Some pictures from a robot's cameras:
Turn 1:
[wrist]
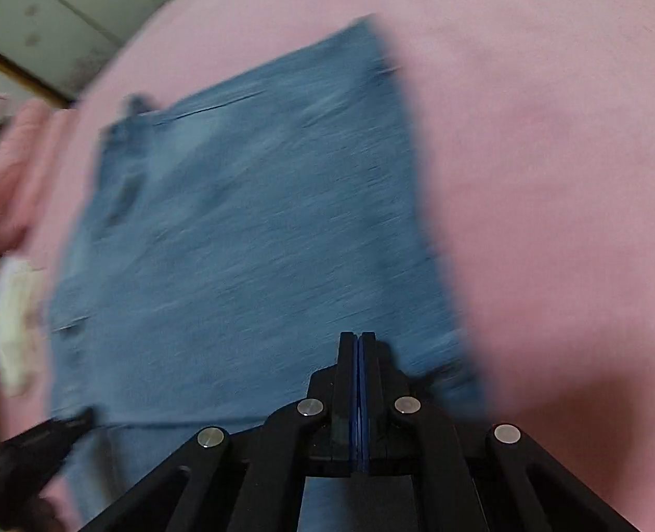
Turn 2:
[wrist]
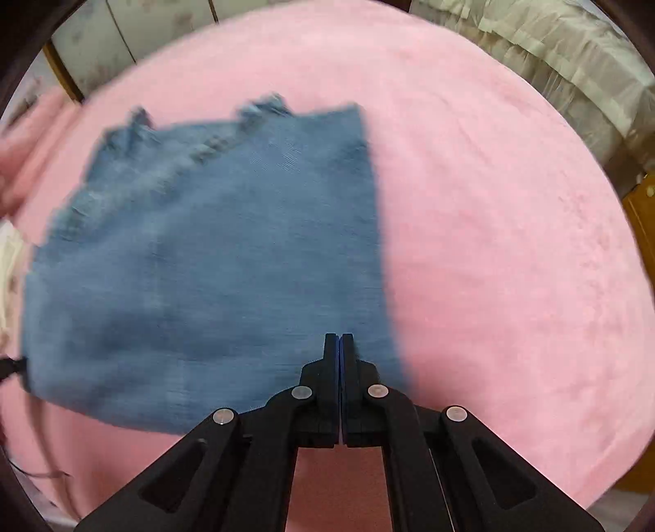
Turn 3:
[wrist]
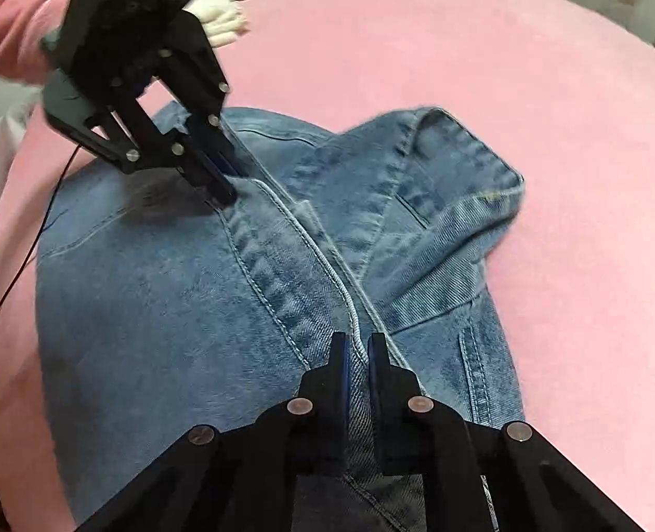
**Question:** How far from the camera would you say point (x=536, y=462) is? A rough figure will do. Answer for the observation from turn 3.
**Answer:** about 0.05 metres

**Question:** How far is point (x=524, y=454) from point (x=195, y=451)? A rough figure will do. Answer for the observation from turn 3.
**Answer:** about 0.07 metres

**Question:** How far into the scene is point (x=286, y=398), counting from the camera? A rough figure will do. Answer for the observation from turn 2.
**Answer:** about 0.08 metres

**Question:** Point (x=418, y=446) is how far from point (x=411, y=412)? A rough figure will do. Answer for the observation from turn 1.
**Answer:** about 0.01 metres

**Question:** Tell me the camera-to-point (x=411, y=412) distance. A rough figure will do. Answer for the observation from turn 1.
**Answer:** about 0.07 metres

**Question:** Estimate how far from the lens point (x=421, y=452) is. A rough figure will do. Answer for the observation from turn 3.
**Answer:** about 0.06 metres

